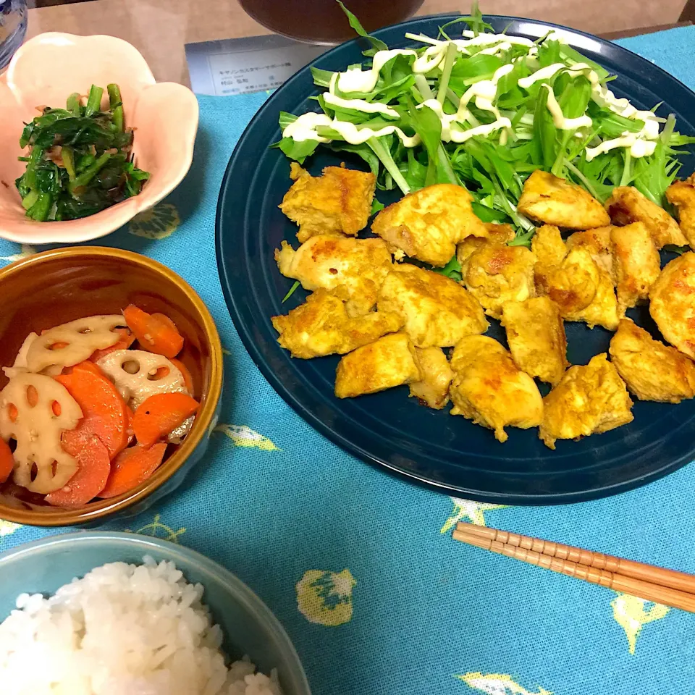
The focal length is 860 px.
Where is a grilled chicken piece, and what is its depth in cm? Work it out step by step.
Position in the image: (330, 326)
Opposite edges: (275, 329), (402, 322)
Size in the image = sqrt((402 - 275)^2 + (329 - 322)^2) = 127 px
Actual size: about 6.0 cm
Distance from the camera = focal length * actual size / size in the image = 860 * 6.0 / 127 = 40.6 cm
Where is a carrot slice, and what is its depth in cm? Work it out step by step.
Position in the image: (98, 405)
Opposite edges: (76, 364), (121, 449)
Size in the image = sqrt((121 - 76)^2 + (449 - 364)^2) = 96 px
Actual size: about 4.1 cm
Distance from the camera = focal length * actual size / size in the image = 860 * 4.1 / 96 = 36.7 cm
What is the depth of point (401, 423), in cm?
40.0
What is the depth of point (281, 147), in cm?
44.1
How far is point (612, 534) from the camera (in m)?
0.403
